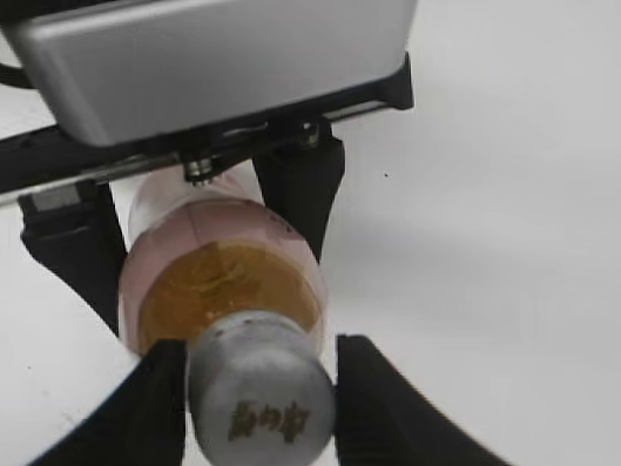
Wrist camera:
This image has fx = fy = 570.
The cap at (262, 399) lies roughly 1.2 centimetres from the fingertips.
